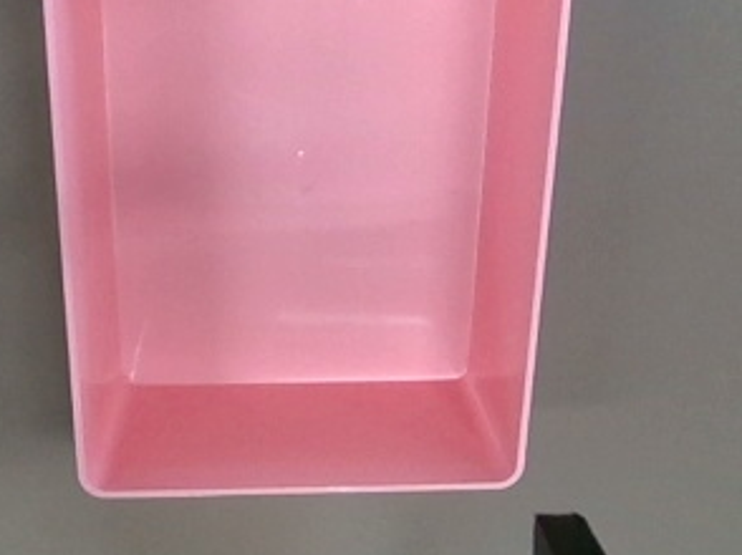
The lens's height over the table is 54.4cm.
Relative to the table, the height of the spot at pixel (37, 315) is 0.0cm.
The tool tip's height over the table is 40.9cm.
